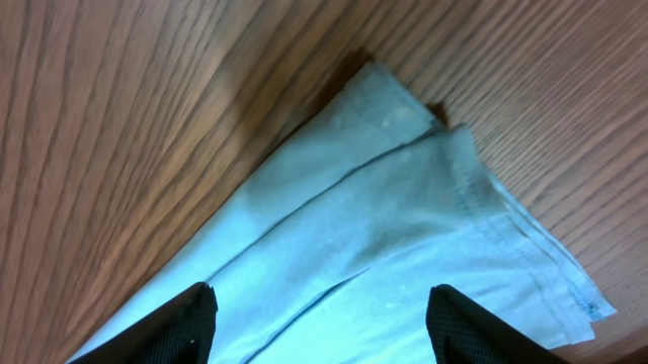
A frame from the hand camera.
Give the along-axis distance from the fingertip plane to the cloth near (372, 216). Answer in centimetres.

8.1 centimetres.

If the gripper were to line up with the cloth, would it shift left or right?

Right.

